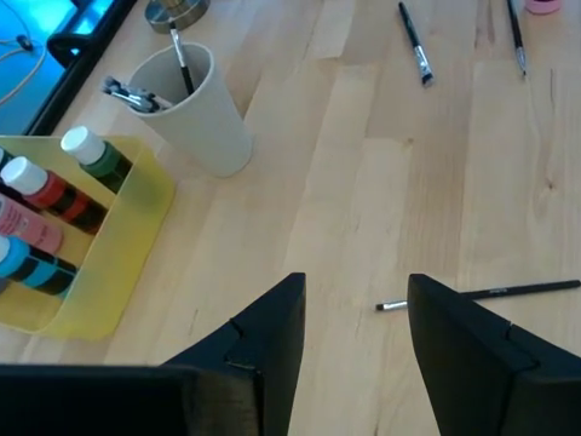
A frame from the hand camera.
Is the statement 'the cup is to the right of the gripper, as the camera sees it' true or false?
false
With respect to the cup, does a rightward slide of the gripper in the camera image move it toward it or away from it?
away from it
